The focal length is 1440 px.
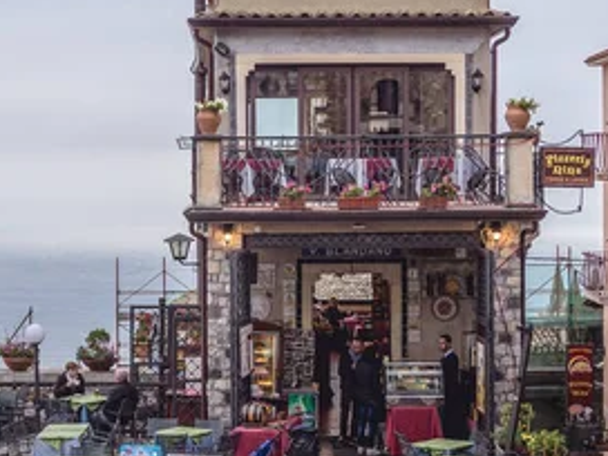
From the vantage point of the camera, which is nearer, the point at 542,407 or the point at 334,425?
the point at 334,425

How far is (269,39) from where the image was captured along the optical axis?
84.7ft

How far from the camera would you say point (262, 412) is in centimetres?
2295

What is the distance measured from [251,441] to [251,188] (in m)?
4.62

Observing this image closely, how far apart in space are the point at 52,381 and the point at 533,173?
1046 centimetres

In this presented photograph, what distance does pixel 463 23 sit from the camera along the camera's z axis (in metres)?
25.6

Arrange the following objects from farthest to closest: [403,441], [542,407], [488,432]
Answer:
[542,407], [488,432], [403,441]

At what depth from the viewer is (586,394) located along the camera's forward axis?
34.6 m

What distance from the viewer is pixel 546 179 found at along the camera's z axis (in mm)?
27948

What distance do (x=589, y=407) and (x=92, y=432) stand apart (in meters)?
15.3

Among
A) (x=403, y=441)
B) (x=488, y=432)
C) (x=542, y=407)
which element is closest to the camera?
(x=403, y=441)

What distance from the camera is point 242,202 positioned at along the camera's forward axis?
78.3 feet

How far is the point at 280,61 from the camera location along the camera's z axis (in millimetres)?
25812

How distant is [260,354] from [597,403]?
13914 millimetres

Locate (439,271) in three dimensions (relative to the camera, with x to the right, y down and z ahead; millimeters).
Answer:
(2465, 798, 26574)

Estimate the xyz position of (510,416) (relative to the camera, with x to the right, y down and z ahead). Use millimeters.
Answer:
(3494, 3202, 24682)

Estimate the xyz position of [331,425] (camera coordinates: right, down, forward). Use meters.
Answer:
(0.51, 3.61, 26.35)

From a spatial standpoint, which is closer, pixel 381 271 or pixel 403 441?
pixel 403 441

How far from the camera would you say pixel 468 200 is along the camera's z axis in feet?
79.1

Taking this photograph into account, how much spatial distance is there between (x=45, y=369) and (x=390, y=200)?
9.44 metres

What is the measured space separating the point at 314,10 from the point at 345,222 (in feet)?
14.5

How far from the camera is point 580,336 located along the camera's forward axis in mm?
44572

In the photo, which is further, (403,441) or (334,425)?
(334,425)
